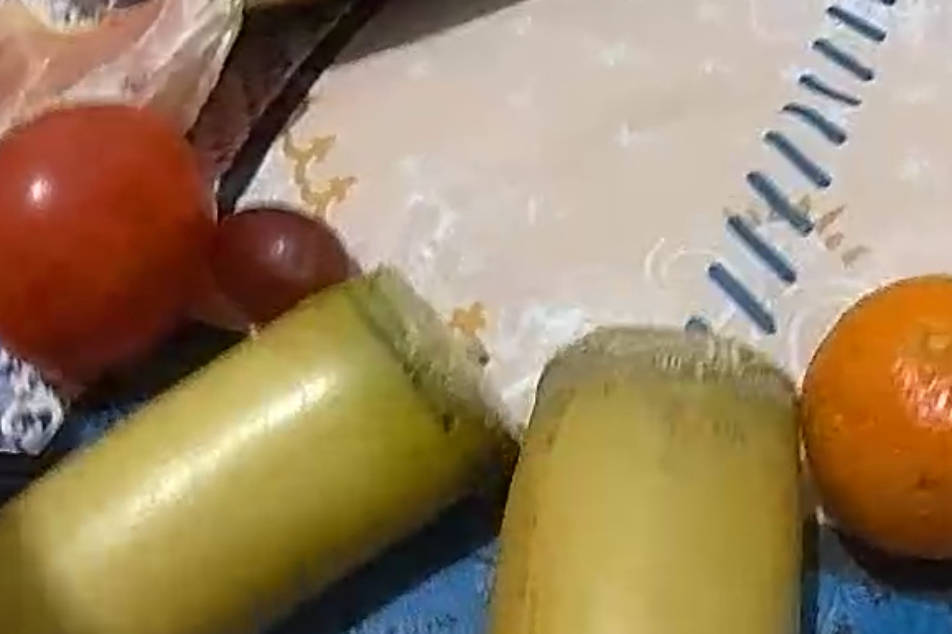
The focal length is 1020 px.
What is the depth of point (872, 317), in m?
0.125
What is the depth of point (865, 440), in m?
0.121
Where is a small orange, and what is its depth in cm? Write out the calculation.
Position in the image: (939, 414)
Edges: (928, 561), (947, 275)
Apparent span = sqrt((947 - 928)^2 + (561 - 275)^2) = 287 px
Actual span: about 3.6 cm
Distance from the camera = focal length * actual span / apparent span = 1020 * 3.6 / 287 = 12.8 cm
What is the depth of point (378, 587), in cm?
14.2
